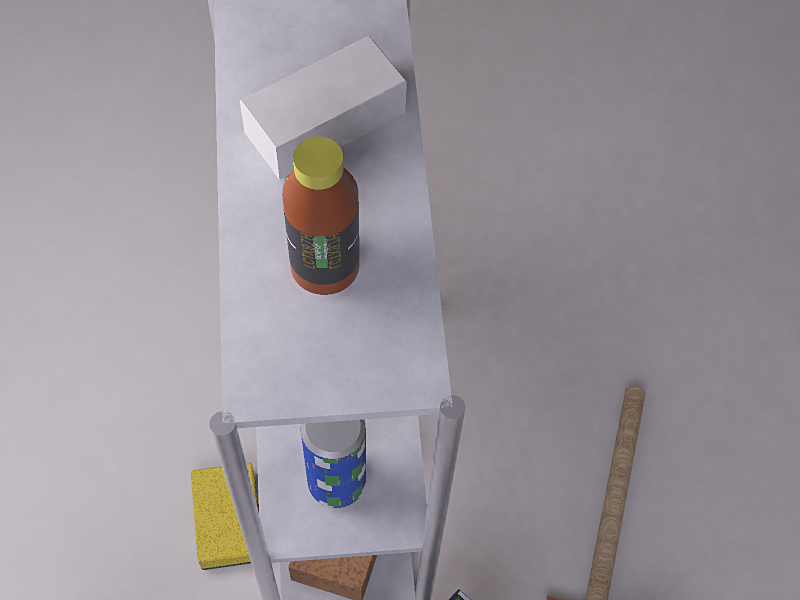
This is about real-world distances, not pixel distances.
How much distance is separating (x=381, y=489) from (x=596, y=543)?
40.5cm

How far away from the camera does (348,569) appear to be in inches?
53.19

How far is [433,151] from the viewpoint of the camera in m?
1.691

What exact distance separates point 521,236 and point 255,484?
0.480m

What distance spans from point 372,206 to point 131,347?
0.743 m

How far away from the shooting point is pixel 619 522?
4.688ft

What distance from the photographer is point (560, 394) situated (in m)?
1.526

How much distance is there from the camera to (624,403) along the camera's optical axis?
150.2 cm

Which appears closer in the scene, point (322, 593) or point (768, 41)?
point (322, 593)

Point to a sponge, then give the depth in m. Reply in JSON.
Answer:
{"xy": [217, 520], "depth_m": 1.405}

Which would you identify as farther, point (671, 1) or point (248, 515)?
point (671, 1)

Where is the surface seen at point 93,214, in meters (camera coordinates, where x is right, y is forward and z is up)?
(-0.405, 1.632, 0.113)

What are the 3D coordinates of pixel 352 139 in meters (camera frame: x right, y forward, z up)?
(-0.035, 0.906, 0.118)

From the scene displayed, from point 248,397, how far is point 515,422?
742 mm

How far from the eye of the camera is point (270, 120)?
2.844 ft

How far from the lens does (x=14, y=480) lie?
1459mm

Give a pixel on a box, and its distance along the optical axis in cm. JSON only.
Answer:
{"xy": [324, 103], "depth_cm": 87.5}

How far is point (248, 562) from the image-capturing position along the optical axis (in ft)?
4.640
